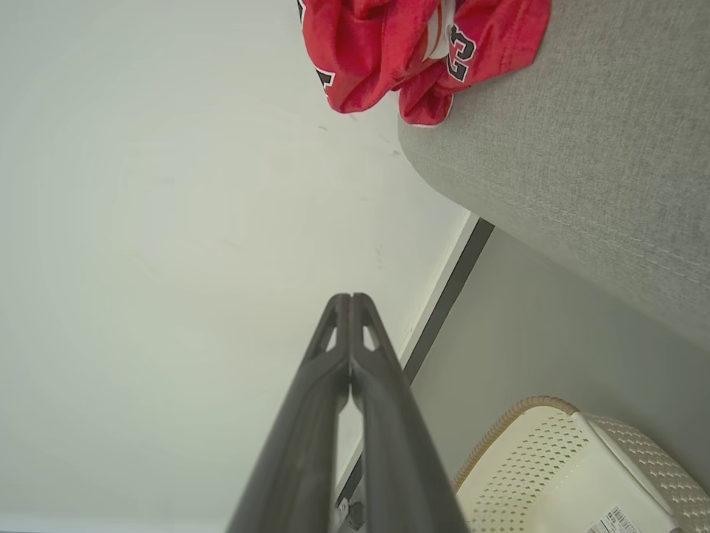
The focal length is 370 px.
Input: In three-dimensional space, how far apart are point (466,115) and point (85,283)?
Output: about 66cm
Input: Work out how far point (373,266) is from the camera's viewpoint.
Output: about 70cm
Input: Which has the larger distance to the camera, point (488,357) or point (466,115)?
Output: point (488,357)
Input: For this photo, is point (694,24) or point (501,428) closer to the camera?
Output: point (694,24)
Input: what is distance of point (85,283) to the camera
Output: about 62cm
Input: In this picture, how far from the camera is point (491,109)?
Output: about 26cm
